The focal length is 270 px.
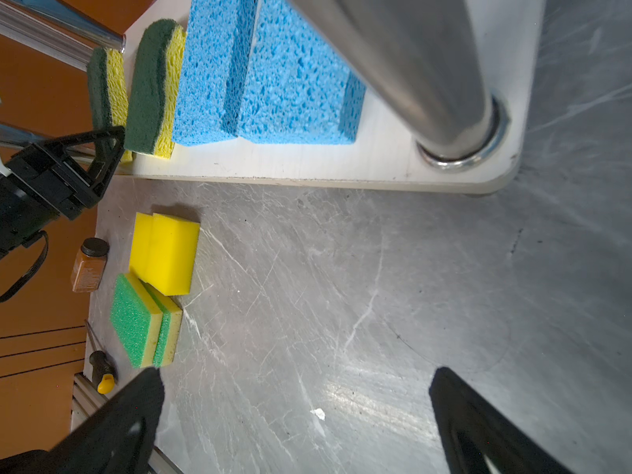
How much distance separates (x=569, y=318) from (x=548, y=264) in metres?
0.024

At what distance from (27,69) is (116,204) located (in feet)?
1.249

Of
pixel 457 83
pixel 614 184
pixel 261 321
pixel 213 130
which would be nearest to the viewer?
pixel 457 83

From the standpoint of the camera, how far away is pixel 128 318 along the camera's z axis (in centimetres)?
33.0

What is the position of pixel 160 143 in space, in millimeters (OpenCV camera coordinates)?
(-143, -80, 233)

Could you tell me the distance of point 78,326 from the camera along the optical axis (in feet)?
1.969

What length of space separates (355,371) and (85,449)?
161 millimetres

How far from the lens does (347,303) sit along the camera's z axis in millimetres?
200

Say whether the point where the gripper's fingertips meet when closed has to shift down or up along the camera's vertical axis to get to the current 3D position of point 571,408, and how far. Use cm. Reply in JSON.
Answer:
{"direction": "down", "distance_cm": 2.5}

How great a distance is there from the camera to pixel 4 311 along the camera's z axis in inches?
19.93

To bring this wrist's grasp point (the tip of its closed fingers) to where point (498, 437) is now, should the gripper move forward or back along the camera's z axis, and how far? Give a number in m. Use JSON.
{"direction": "back", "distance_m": 0.026}

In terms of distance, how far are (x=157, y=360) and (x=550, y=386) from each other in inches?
14.68

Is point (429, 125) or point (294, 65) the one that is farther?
point (294, 65)

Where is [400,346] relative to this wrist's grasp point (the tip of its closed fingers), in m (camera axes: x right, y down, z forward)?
(0.060, 0.017, 0.080)

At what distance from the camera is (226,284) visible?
0.285 metres

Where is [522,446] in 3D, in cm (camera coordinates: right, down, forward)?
(4.8, 4.5, 6.6)

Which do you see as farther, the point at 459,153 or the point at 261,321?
the point at 261,321

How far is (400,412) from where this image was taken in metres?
0.173

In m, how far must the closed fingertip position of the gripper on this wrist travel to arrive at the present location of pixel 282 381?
0.153

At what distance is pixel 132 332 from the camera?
1.057 ft

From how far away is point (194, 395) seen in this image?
12.08 inches

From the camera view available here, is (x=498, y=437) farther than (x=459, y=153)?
No

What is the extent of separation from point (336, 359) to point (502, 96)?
17.6cm

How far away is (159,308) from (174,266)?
0.205ft

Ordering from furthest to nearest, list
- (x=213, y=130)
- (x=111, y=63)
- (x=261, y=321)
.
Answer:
(x=111, y=63) → (x=261, y=321) → (x=213, y=130)

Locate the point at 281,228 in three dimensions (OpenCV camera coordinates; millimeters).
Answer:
(-33, -7, 243)

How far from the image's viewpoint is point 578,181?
13.3 centimetres
